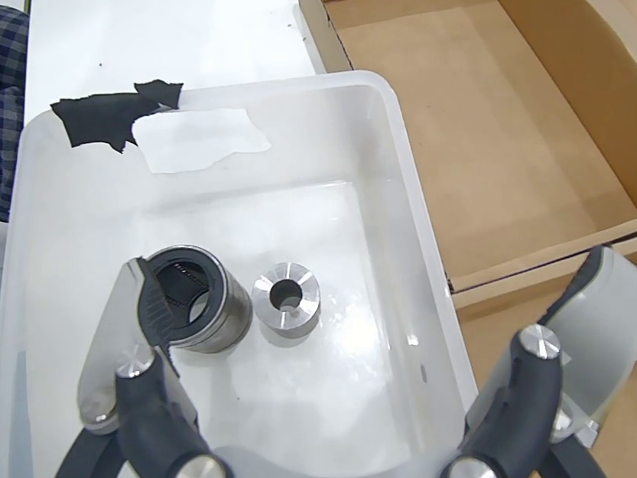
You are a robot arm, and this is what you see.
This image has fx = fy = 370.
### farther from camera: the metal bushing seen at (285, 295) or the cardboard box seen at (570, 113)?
the cardboard box

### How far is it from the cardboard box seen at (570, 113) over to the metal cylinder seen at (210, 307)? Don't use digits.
thirteen inches

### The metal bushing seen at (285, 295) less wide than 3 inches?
yes

